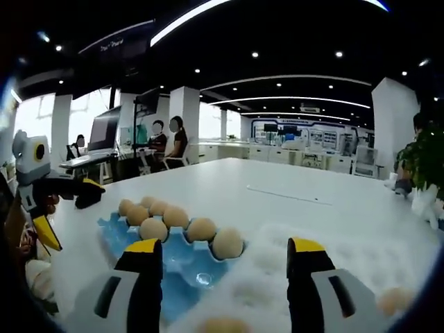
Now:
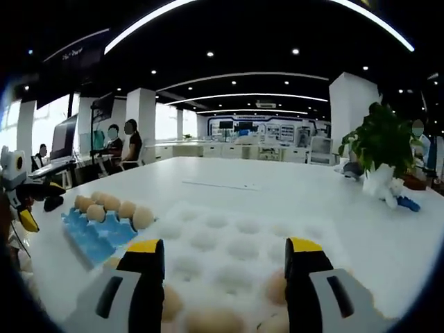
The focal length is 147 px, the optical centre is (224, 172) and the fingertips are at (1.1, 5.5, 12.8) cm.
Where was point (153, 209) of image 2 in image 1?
[214, 220]
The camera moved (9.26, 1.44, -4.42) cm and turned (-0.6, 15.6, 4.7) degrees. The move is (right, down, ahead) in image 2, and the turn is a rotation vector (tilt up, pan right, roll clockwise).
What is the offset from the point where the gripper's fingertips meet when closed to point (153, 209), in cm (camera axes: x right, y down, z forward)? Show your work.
Same point in image 1: (214, 220)
Lens distortion: too large to triangulate
Estimated depth ≈ 32.0 cm
Right of the camera ≈ -17.3 cm
Down from the camera ≈ 9.2 cm
From the fingertips = (right, down, depth) − fingertips = (-17.3, 9.2, 32.0) − (1.1, 5.5, 12.8) = (-18.4, 3.7, 19.2) cm
Is that point where the fingertips would close? no
